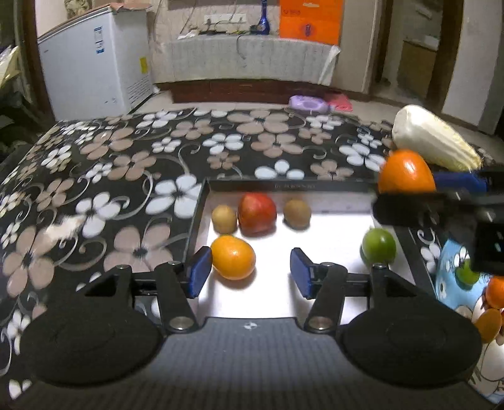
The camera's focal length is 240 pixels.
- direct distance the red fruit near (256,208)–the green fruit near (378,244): 10.8 cm
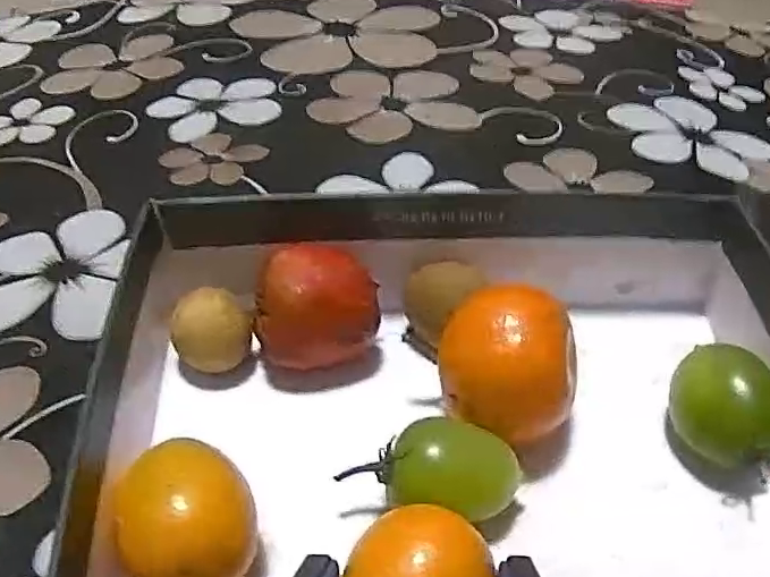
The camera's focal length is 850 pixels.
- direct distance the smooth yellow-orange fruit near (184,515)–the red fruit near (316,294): 7.3 cm
